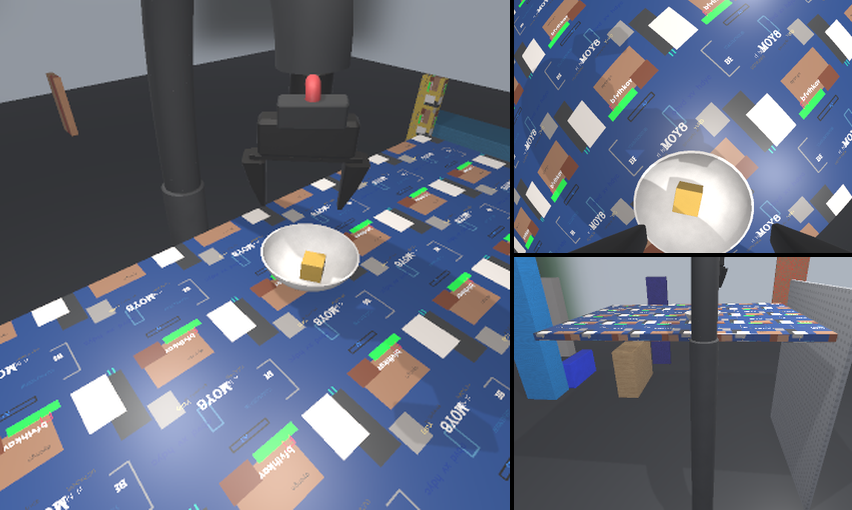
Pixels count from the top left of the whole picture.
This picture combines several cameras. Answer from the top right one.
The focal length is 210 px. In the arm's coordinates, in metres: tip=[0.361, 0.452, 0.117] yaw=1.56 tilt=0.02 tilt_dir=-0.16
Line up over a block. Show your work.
Block: pixel (687, 199)
Spot straight below the gripper: (708, 184)
Gap right in the picture ≈ -0.026 m
Gap up in the picture ≈ -0.009 m
Picture right, in the arm's axes = (cos(yaw), sin(yaw)) = (cos(1.56), sin(1.56)) = (0.011, 1.000)
Picture up, in the arm's axes = (-sin(yaw), cos(yaw)) = (-1.000, 0.011)
Move = gap right × picture right + gap up × picture up = -0.026 × (0.011, 1.000) + (-0.009) × (-1.000, 0.011) = (0.009, -0.026) m
Target = tip + move = (0.361, 0.452) + (0.009, -0.026) = (0.370, 0.426) m
Length of the move = √(0.009² + (-0.026)²) = 0.028 m
Lined up before moving (within 0.02 m)? 0.028 ≥ 0.02, so no
